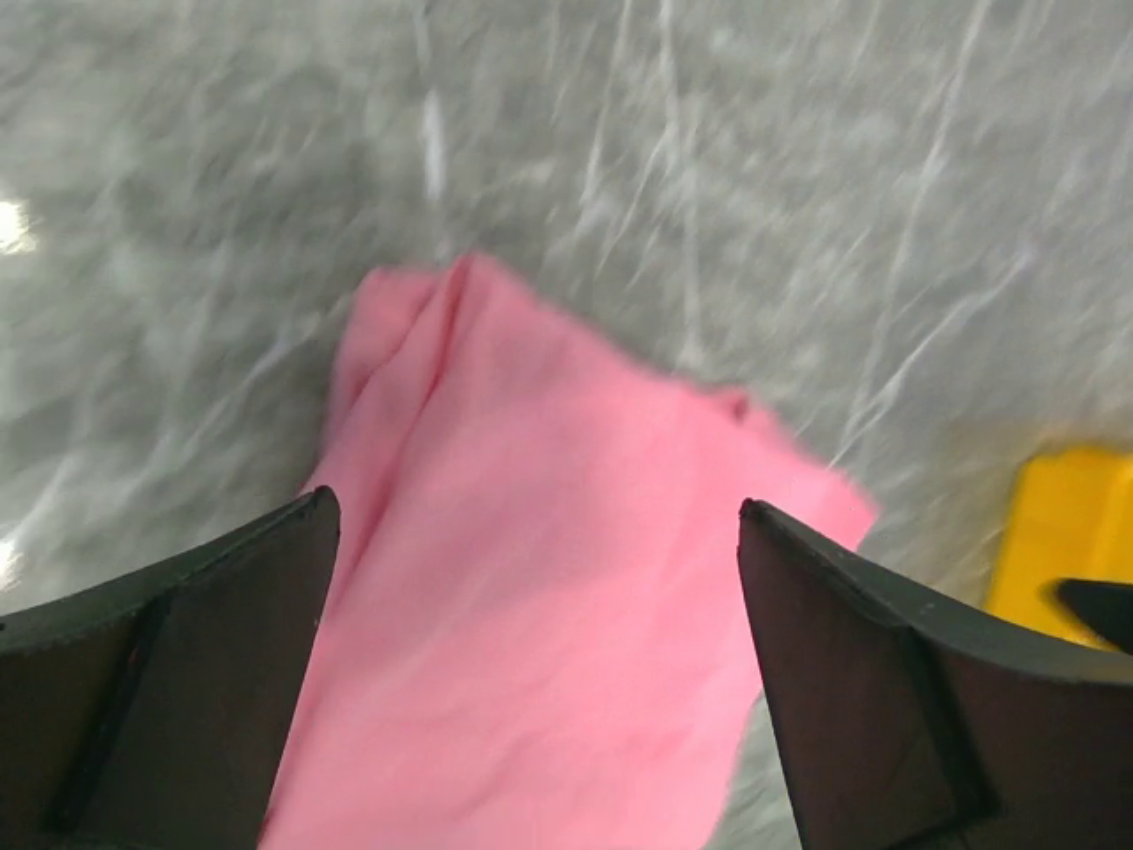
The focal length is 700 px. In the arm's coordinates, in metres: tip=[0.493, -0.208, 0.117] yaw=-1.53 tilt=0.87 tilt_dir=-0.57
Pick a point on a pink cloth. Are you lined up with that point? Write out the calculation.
Pink cloth: pixel (533, 677)
Going straight down, the gripper lands at: (408, 445)
Offset right in the image ≈ 0.046 m
Offset up in the image ≈ -0.095 m
Image right, in the arm's axes = (cos(yaw), sin(yaw)) = (cos(-1.53), sin(-1.53)) = (0.041, -0.999)
Image up, in the arm's axes = (-sin(yaw), cos(yaw)) = (0.999, 0.041)
Move = offset right · image right + offset up · image up = 0.046 · (0.041, -0.999) + (-0.095) · (0.999, 0.041) = (-0.093, -0.050) m
Goal = tip + move = (0.493, -0.208) + (-0.093, -0.050) = (0.400, -0.258) m
Length of the move = √((-0.093)² + (-0.050)²) = 0.106 m
Lined up (within 0.02 m)? 0.106 ≥ 0.02, so no
